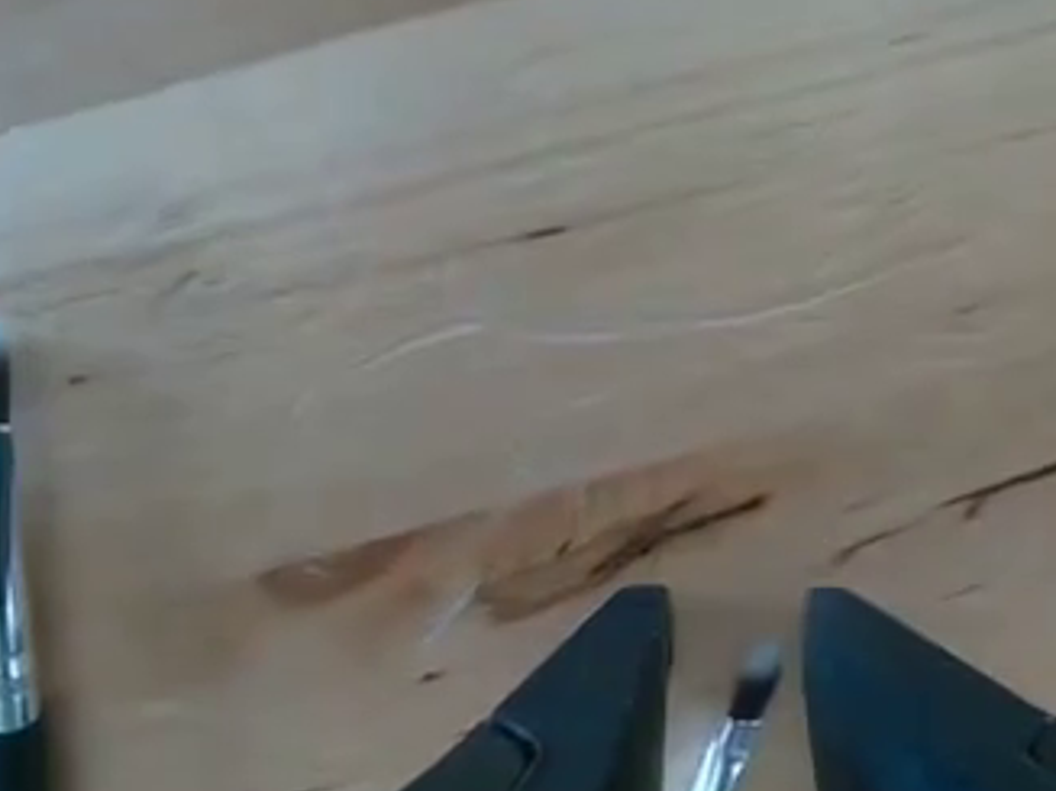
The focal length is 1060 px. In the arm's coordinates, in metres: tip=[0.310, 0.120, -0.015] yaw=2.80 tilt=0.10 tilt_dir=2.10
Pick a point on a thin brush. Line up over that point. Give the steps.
Thin brush: at (702, 786)
Going straight down, the gripper lands at: (750, 628)
Error right in the picture ≈ -0.005 m
Error up in the picture ≈ -0.016 m
Picture right, in the arm's axes = (cos(yaw), sin(yaw)) = (cos(2.80), sin(2.80)) = (-0.942, 0.335)
Picture up, in the arm's axes = (-sin(yaw), cos(yaw)) = (-0.335, -0.942)
Move = error right * picture right + error up * picture up = -0.005 * (-0.942, 0.335) + (-0.016) * (-0.335, -0.942) = (0.010, 0.013) m
Goal = tip + move = (0.310, 0.120) + (0.010, 0.013) = (0.320, 0.133) m
Length of the move = sqrt(0.010^2 + 0.013^2) = 0.016 m
Lined up already (within 0.02 m)? 0.016 < 0.02, so yes
